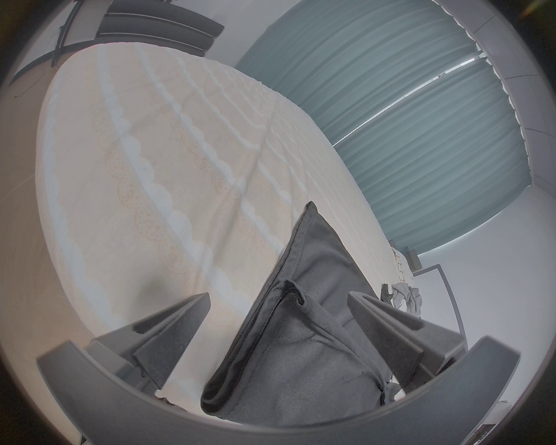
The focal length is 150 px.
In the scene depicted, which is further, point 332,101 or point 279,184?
point 332,101

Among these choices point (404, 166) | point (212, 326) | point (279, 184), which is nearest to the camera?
point (212, 326)

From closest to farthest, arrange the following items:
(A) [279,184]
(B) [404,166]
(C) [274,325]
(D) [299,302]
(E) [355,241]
(C) [274,325], (D) [299,302], (A) [279,184], (E) [355,241], (B) [404,166]

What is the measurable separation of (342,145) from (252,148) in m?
1.545

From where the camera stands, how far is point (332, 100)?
1.213m

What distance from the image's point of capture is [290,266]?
16.0cm

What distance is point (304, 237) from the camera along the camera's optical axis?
204mm

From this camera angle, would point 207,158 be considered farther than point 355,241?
No

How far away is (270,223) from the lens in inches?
7.04

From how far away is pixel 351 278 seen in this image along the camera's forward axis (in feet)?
0.884

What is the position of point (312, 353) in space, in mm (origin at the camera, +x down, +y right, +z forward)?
(136, 37, 124)

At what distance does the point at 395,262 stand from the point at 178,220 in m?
1.522

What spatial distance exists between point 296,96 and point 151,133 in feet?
5.911

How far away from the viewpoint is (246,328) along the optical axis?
0.343 ft

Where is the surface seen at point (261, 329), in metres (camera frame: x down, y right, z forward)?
(0.089, -0.013, 0.109)

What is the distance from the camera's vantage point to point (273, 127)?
0.324 meters

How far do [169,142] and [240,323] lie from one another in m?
0.177

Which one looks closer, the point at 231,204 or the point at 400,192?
the point at 231,204

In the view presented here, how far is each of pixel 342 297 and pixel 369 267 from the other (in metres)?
0.271

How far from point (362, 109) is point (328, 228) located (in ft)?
5.242

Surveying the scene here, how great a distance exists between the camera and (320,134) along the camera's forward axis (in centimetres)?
90.4

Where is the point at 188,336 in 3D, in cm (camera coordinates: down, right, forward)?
(6.1, -4.7, 6.1)

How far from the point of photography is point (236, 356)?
0.086m
